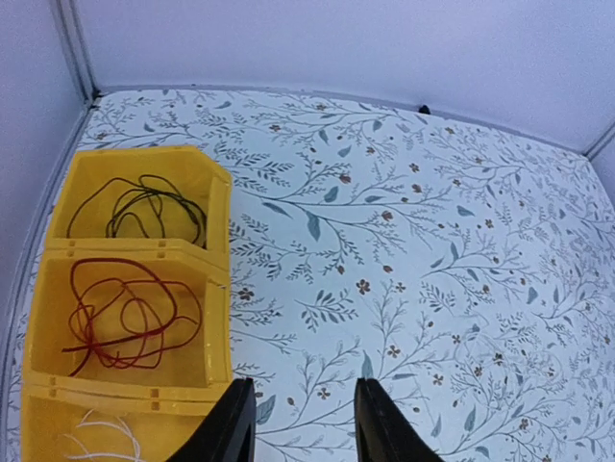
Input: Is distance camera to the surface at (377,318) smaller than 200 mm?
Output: No.
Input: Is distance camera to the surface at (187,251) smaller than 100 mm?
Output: No.
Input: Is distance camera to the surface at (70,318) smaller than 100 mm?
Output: No.
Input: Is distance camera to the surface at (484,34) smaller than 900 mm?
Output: Yes.
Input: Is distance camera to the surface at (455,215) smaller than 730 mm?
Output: Yes.
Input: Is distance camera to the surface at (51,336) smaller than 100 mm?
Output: No.
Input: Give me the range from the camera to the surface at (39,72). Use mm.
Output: Approx. 332 mm.
